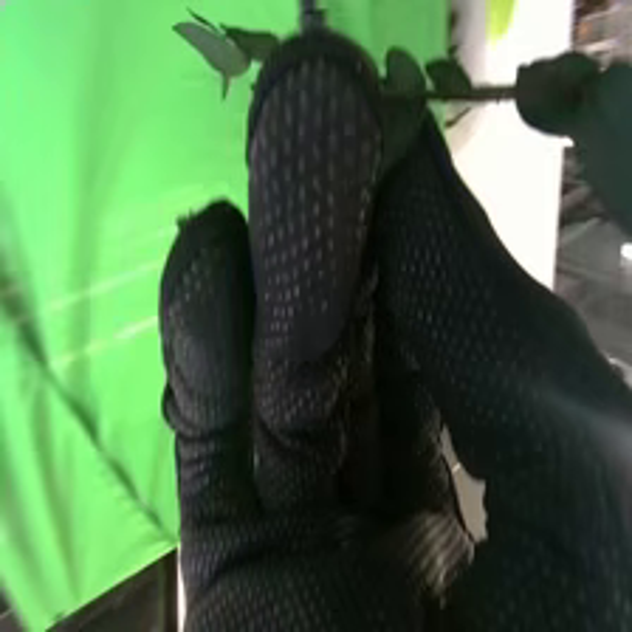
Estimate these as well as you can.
Question: closer to camera: the surface at (145, 125) or the surface at (136, 548)?
Answer: surface at (145, 125)

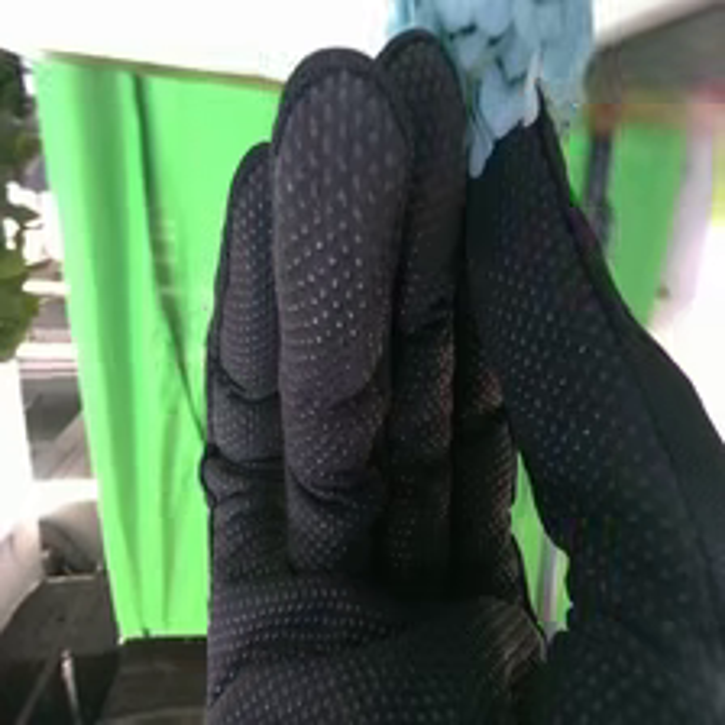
Question: closer to camera: the surface at (8, 322) or the surface at (30, 393)?
Answer: surface at (8, 322)

